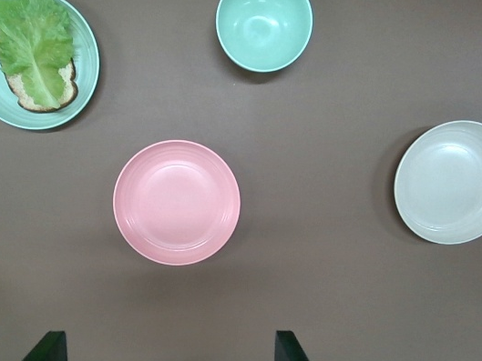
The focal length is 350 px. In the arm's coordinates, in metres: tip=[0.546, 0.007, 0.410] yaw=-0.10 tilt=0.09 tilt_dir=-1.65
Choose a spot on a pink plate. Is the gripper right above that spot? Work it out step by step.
Pink plate: at (176, 202)
Going straight down, the gripper lands at: (187, 199)
Gap right in the image ≈ -0.019 m
Gap up in the image ≈ -0.004 m
Image right, in the arm's axes = (cos(yaw), sin(yaw)) = (cos(-0.10), sin(-0.10)) = (0.995, -0.100)
Image up, in the arm's axes = (-sin(yaw), cos(yaw)) = (0.100, 0.995)
Move = gap right × image right + gap up × image up = -0.019 × (0.995, -0.100) + (-0.004) × (0.100, 0.995) = (-0.019, -0.002) m
Goal = tip + move = (0.546, 0.007) + (-0.019, -0.002) = (0.527, 0.005) m
Length of the move = √((-0.019)² + (-0.002)²) = 0.019 m
Lined up (within 0.02 m)? 0.019 < 0.02, so yes
